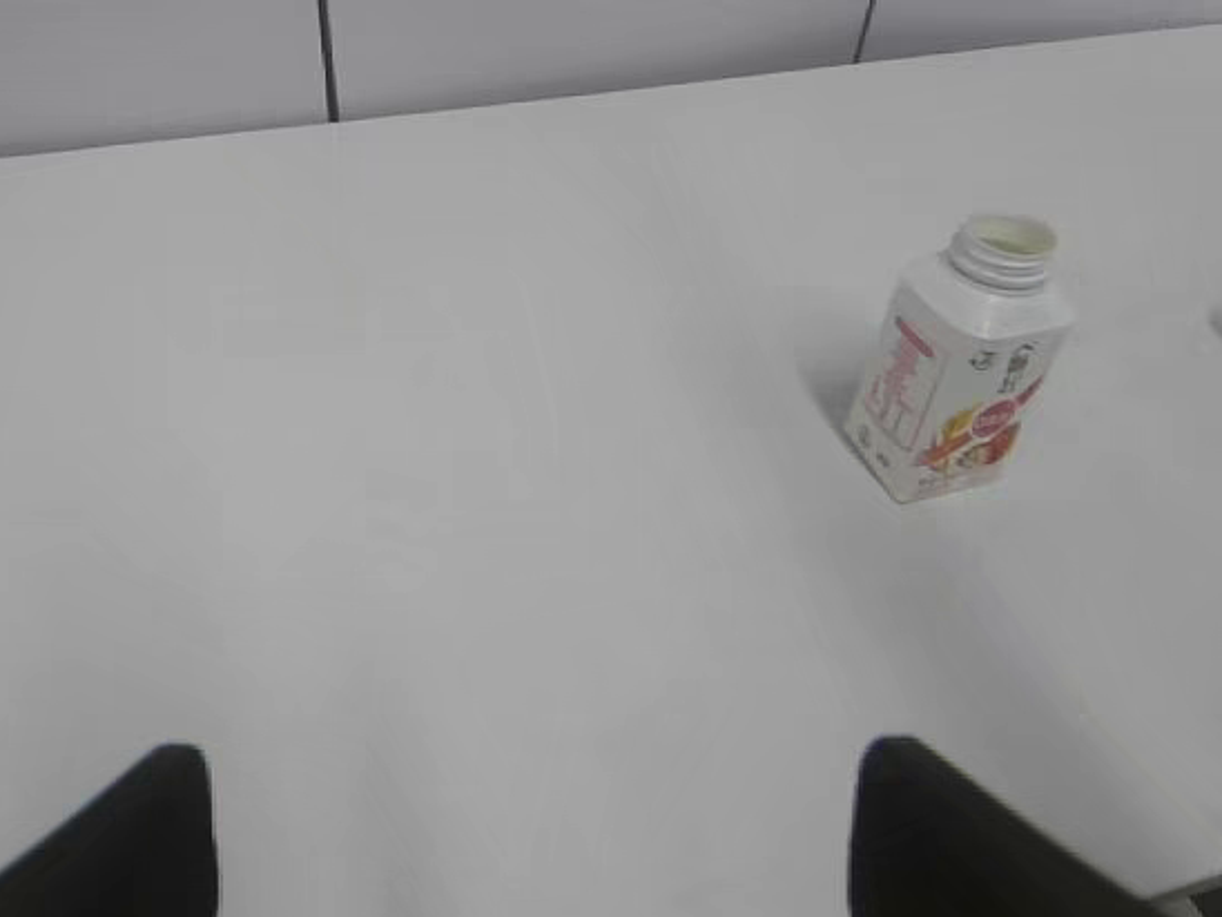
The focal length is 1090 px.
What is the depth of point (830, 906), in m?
0.344
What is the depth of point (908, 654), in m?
0.411
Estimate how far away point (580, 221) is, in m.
0.604
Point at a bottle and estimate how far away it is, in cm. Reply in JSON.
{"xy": [977, 322], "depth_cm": 39.6}
